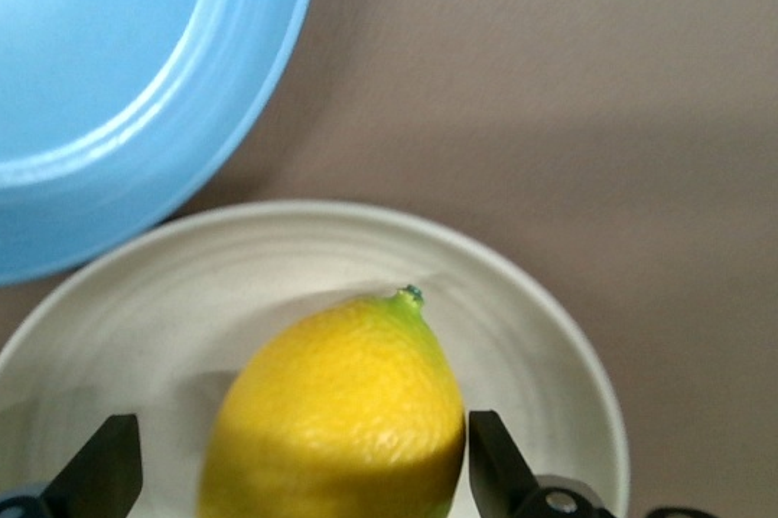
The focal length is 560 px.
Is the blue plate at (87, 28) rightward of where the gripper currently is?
No.

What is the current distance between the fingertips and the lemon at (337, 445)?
I estimate 1.6in.

